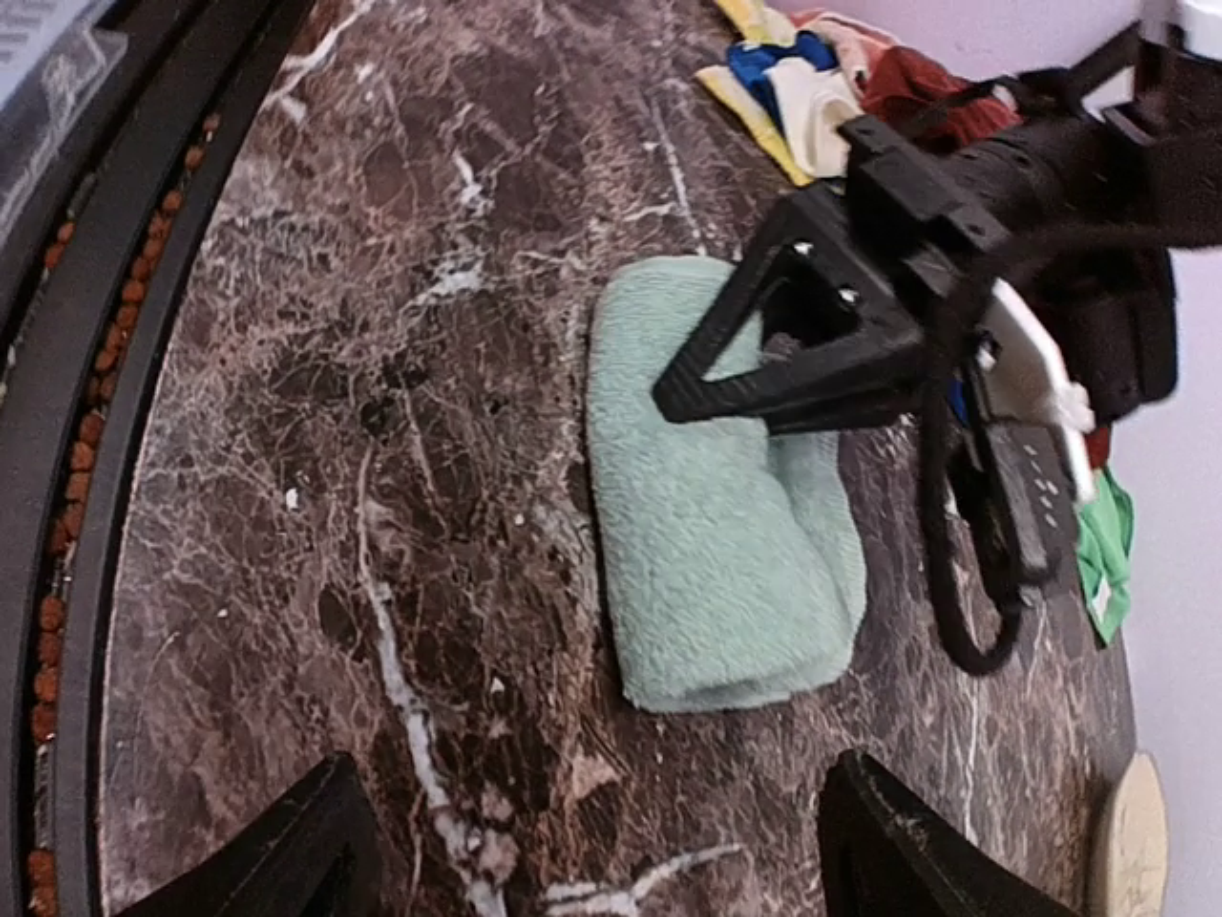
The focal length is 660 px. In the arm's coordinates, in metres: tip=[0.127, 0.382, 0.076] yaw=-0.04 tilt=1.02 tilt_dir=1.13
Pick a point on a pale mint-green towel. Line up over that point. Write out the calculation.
Pale mint-green towel: pixel (732, 545)
Where the gripper would land: (444, 775)
Error right in the image ≈ 0.058 m
Error up in the image ≈ 0.058 m
Image right, in the arm's axes = (cos(yaw), sin(yaw)) = (cos(-0.04), sin(-0.04)) = (0.999, -0.040)
Image up, in the arm's axes = (-sin(yaw), cos(yaw)) = (0.040, 0.999)
Move = error right * image right + error up * image up = 0.058 * (0.999, -0.040) + 0.058 * (0.040, 0.999) = (0.060, 0.056) m
New position = tip + move = (0.127, 0.382) + (0.060, 0.056) = (0.187, 0.438) m
Length of the move = sqrt(0.060^2 + 0.056^2) = 0.082 m
Lined up to begin with (within 0.02 m)? 0.082 >= 0.02, so no
